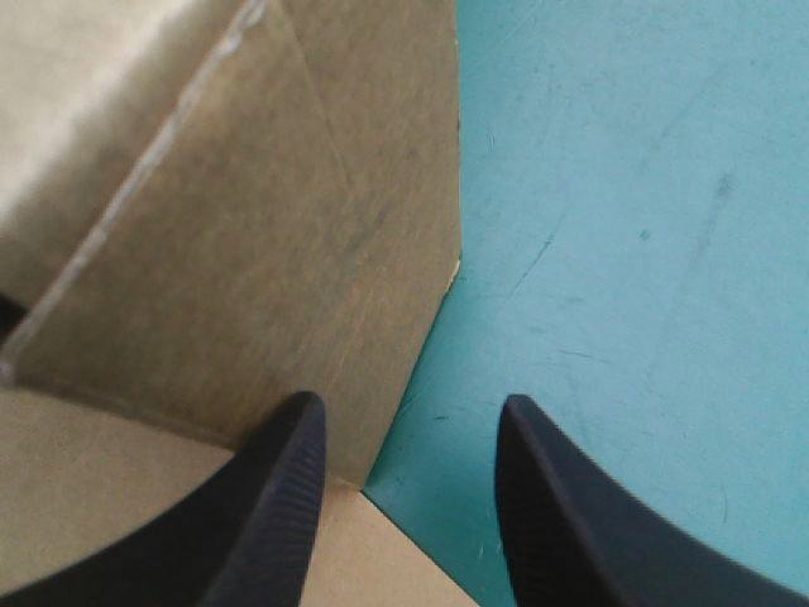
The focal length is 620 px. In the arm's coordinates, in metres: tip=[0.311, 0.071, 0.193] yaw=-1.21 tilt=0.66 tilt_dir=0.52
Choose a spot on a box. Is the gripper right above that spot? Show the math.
Box: pixel (254, 228)
Going straight down, the gripper lands at: (439, 449)
Gap right in the picture ≈ -0.016 m
Gap up in the picture ≈ 0.024 m
Picture right, in the arm's axes = (cos(yaw), sin(yaw)) = (cos(-1.21), sin(-1.21)) = (0.353, -0.936)
Picture up, in the arm's axes = (-sin(yaw), cos(yaw)) = (0.936, 0.353)
Move = gap right × picture right + gap up × picture up = -0.016 × (0.353, -0.936) + 0.024 × (0.936, 0.353) = (0.017, 0.023) m
Target = tip + move = (0.311, 0.071) + (0.017, 0.023) = (0.328, 0.094) m
Length of the move = √(0.017² + 0.023²) = 0.029 m
Lined up (within 0.02 m)? 0.029 ≥ 0.02, so no
